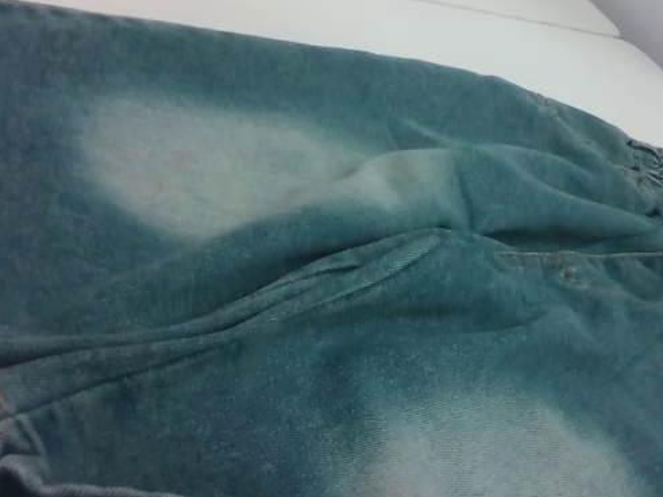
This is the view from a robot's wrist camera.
The straight-line distance between the denim seen at (338, 341) and the point at (652, 432) is 5.9 inches.
How much farther the point at (650, 292) is than the denim seen at (338, 341) from the camera: 5.0 inches.
Between the point at (270, 316) and the point at (250, 88), the more distant from the lens is the point at (250, 88).
Relative to the camera, the point at (652, 432) sits at a depth of 13.3 inches.
